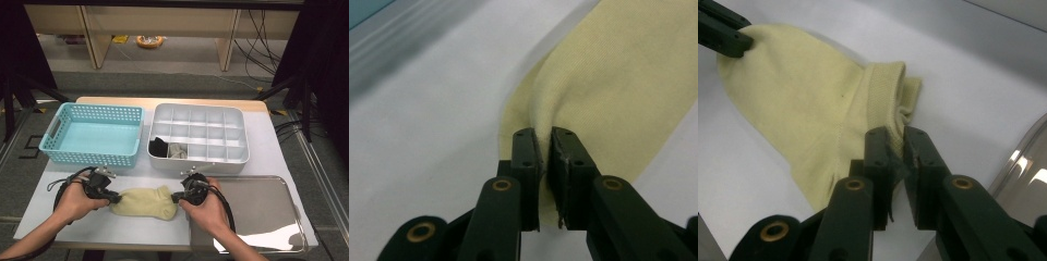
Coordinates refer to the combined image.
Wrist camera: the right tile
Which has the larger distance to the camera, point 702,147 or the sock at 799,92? point 702,147
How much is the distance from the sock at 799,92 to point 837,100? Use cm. 3.1
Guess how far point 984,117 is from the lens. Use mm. 129
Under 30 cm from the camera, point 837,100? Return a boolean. true
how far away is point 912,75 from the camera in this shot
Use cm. 15.1
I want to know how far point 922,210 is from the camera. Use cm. 7.5
